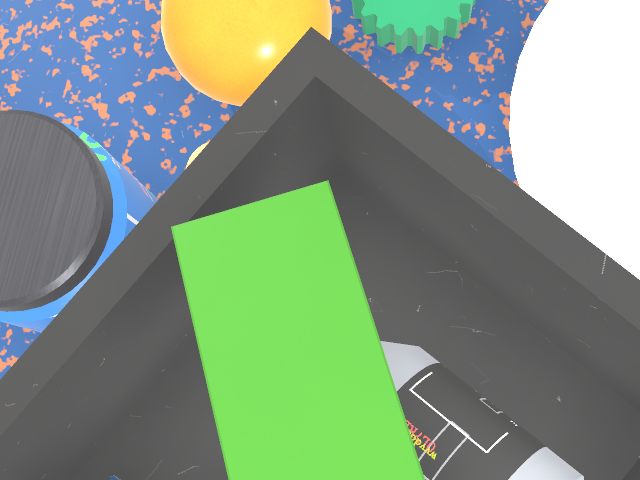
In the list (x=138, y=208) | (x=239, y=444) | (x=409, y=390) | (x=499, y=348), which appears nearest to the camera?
(x=239, y=444)

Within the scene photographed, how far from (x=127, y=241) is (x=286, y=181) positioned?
8.3 centimetres

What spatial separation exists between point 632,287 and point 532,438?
0.07 m

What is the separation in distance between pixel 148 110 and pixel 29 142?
12.1 cm

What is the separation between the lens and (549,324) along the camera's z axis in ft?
1.25

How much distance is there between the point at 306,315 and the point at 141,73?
218mm

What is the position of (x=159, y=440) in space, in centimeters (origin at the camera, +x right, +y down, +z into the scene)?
(-6.9, 8.6, 41.3)

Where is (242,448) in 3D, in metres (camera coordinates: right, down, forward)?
(-0.021, 0.056, 0.258)

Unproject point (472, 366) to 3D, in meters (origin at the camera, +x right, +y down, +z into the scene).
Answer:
(0.065, 0.054, 0.407)

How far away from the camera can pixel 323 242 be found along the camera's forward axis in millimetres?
282

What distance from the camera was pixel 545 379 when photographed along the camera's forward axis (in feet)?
1.32

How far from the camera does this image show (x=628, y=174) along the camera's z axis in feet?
1.37

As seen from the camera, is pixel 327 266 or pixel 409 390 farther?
pixel 409 390

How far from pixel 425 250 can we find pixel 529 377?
0.228 feet

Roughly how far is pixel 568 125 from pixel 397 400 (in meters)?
0.20

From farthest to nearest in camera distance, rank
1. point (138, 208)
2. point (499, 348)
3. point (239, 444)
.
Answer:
point (499, 348), point (138, 208), point (239, 444)

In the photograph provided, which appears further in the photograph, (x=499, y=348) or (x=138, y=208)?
(x=499, y=348)

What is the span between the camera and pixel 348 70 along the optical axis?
0.31 meters

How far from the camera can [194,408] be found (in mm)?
414

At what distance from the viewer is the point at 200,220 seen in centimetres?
29.0

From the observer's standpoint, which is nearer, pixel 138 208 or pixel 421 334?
pixel 138 208

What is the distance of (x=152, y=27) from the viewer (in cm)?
45.3

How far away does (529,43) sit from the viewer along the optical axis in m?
0.41
